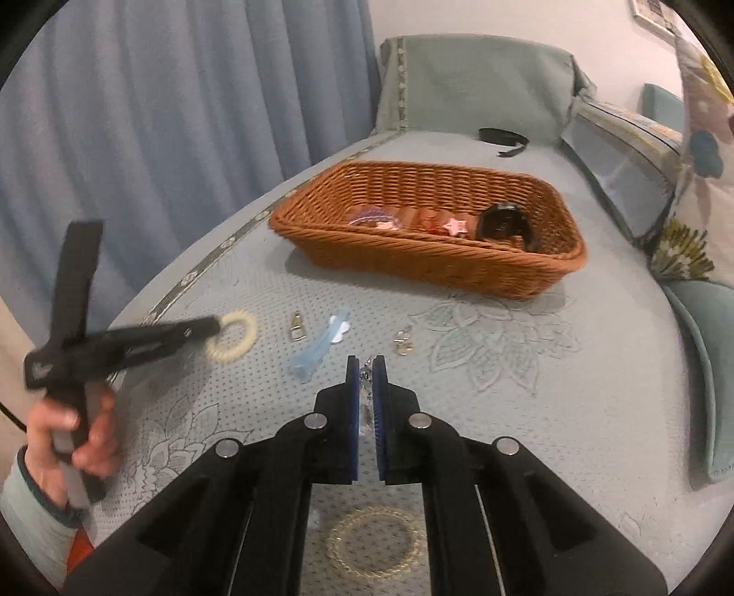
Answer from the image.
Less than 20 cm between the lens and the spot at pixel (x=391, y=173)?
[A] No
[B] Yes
[A]
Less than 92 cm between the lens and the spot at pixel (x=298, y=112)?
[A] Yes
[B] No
[A]
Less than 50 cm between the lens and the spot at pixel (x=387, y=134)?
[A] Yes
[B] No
[B]
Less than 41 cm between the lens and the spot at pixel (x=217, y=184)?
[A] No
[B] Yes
[A]
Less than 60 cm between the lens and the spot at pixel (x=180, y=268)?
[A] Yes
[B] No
[A]
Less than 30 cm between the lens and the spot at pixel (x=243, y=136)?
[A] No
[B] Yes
[A]
